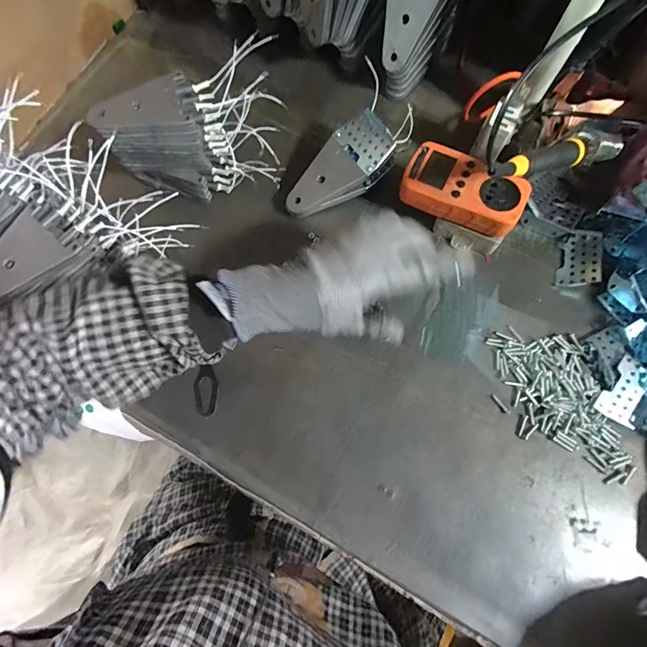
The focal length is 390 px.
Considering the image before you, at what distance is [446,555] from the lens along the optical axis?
1.216 ft

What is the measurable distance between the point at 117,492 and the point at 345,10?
135.4cm

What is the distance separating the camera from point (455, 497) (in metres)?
0.388

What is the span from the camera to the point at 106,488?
1208mm

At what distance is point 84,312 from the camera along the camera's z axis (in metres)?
0.277

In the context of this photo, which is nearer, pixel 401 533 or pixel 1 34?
pixel 401 533

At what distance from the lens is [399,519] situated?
1.249ft

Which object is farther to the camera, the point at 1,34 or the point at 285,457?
the point at 1,34

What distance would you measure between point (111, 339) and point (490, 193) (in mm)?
382

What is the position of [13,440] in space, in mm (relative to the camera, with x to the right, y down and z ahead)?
(-205, 77, 255)

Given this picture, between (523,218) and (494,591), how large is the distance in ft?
1.323

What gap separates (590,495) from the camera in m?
0.386

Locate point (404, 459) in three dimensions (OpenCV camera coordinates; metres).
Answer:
(0.083, 0.140, 0.397)

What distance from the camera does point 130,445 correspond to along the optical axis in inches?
48.66

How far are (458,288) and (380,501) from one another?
0.223 m

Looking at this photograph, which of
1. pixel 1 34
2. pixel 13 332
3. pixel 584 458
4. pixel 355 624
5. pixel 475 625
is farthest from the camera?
pixel 1 34

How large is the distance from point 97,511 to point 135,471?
0.493 ft

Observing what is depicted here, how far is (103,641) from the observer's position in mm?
198

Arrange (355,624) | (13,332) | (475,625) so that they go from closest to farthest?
(13,332) < (355,624) < (475,625)

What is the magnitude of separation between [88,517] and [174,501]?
89.5cm

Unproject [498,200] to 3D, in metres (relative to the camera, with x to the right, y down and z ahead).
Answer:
(0.182, -0.128, 0.403)

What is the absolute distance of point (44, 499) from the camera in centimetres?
120.4
